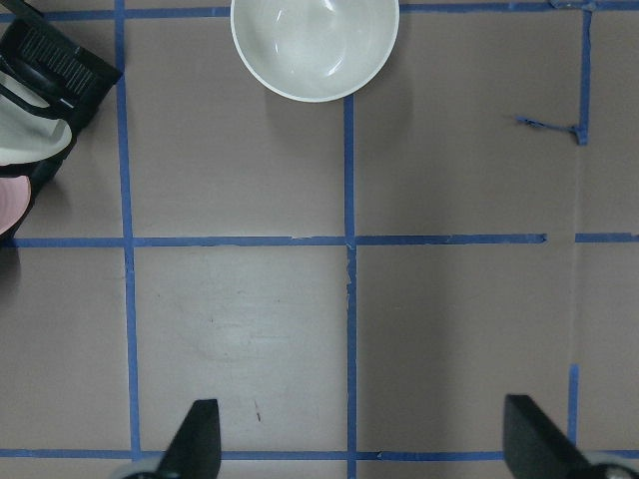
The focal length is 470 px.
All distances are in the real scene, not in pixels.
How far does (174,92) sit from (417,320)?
0.350m

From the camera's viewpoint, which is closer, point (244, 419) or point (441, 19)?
point (441, 19)

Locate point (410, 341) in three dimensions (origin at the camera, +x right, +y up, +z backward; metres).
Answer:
(0.090, -0.113, -0.508)

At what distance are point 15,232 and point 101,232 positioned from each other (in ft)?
0.306

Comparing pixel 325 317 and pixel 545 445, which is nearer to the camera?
pixel 545 445

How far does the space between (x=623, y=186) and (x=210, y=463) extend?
50.4 cm

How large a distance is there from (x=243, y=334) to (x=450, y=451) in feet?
0.878

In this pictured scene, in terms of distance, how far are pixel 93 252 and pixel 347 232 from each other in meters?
0.274

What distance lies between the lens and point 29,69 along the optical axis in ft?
1.526

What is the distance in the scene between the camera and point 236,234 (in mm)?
496

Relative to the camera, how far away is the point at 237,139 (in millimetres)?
483

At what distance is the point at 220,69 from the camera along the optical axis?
475mm

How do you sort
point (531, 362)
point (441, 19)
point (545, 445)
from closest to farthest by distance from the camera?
1. point (545, 445)
2. point (441, 19)
3. point (531, 362)

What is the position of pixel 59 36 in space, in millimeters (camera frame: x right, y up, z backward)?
(-258, 194, -447)

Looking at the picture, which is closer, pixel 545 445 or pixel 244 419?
pixel 545 445

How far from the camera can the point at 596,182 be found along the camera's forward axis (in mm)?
482

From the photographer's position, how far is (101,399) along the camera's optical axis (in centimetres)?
52.1

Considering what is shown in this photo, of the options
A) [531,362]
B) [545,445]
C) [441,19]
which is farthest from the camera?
[531,362]

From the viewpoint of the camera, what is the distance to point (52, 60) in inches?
18.31

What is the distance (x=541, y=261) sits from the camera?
49.4 centimetres

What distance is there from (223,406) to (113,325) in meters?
0.150

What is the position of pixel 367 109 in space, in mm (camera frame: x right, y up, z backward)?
(41, 132, -477)

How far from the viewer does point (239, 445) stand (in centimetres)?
52.5
